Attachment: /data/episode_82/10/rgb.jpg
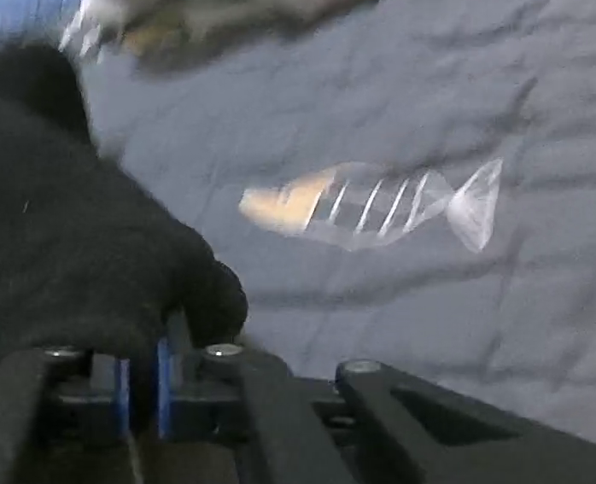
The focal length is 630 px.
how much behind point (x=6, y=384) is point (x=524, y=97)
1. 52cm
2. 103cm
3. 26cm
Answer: 3
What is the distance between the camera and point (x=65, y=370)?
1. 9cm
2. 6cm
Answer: 1
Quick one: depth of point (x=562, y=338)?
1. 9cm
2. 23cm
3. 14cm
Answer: 2
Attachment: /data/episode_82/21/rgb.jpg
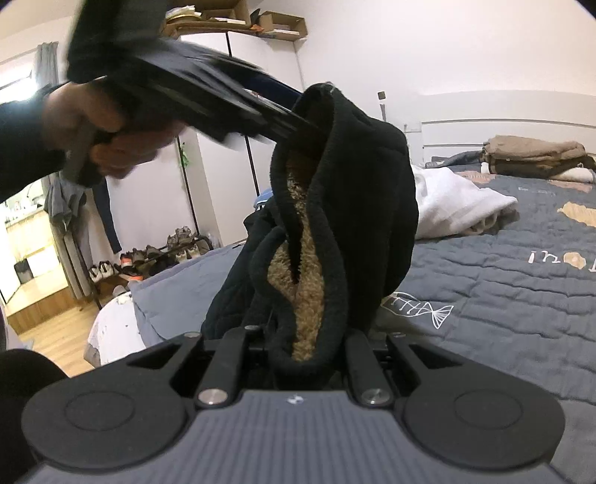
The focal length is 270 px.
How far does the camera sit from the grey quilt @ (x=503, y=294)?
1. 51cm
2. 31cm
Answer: 2
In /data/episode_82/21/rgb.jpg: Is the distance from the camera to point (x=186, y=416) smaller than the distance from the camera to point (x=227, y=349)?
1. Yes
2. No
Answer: 1
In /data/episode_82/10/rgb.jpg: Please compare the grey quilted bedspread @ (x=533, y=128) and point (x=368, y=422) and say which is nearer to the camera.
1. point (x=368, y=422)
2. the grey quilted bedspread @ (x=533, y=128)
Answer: 1
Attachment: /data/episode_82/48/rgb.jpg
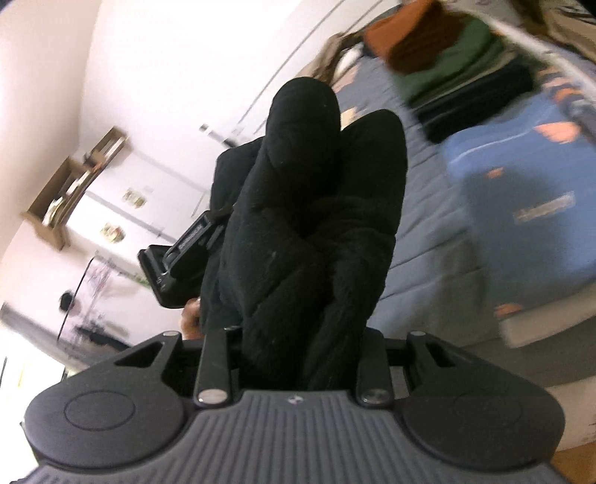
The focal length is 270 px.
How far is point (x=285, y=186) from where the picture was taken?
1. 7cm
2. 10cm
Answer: 2
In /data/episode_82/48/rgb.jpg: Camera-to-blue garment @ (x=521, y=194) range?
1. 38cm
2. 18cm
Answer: 2
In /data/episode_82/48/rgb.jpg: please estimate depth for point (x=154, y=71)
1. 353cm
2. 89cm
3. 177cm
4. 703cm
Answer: 3
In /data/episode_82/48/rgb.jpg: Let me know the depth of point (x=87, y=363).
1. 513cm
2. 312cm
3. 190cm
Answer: 3
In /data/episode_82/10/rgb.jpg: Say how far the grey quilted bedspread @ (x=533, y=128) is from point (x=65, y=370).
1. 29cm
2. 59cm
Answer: 1
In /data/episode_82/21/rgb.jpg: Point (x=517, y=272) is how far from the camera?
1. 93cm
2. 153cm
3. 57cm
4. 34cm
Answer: 4
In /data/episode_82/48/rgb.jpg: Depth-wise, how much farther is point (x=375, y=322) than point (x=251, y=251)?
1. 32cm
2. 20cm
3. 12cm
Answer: 1
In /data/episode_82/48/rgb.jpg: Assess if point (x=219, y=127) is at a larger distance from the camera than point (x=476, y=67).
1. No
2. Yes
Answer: 2
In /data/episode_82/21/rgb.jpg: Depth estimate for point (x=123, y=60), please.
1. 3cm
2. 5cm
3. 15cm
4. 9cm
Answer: 4
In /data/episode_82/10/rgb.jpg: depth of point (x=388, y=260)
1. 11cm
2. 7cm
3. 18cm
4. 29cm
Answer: 4
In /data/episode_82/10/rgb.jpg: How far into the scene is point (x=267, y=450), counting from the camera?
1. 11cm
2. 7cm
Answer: 2
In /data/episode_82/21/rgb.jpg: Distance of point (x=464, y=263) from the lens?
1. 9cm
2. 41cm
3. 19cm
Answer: 2
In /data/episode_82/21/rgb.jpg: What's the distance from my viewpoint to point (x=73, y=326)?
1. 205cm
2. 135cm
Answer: 2
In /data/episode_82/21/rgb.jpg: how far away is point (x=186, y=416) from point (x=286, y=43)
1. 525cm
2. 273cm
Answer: 2
